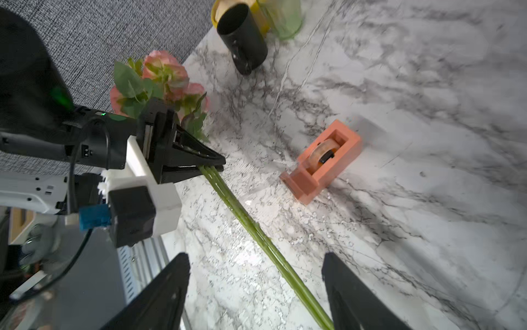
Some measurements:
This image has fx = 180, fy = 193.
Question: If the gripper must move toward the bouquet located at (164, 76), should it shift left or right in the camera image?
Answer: Left

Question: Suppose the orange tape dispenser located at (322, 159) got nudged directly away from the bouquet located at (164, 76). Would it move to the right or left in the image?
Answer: Right

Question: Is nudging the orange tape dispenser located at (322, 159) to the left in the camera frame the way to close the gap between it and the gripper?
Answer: Yes

